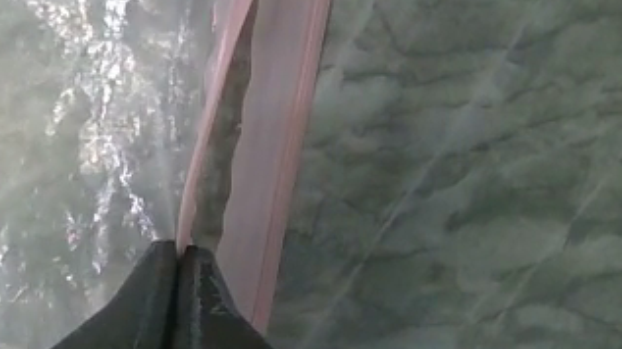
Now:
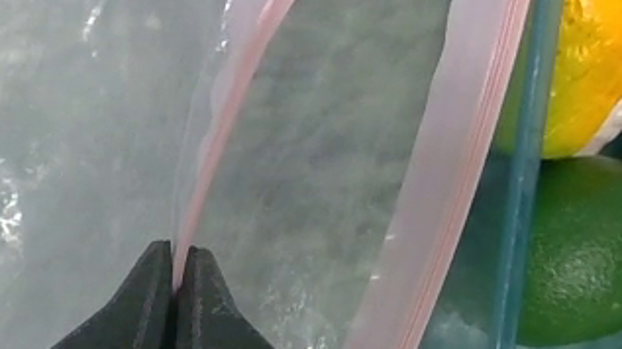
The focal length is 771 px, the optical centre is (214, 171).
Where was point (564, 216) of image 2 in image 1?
out of view
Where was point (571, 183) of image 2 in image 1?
out of view
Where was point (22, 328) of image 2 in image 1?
out of view
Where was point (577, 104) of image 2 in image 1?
out of view
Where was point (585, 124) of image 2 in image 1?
out of view
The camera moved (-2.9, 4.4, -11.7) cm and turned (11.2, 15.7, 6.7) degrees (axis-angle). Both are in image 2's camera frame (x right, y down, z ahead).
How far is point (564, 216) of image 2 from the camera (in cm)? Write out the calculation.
Same point in image 1: out of view, so can't triangulate
Estimated depth ≈ 25.7 cm
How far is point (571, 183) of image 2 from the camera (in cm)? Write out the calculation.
Same point in image 1: out of view, so can't triangulate
Estimated depth ≈ 26.3 cm
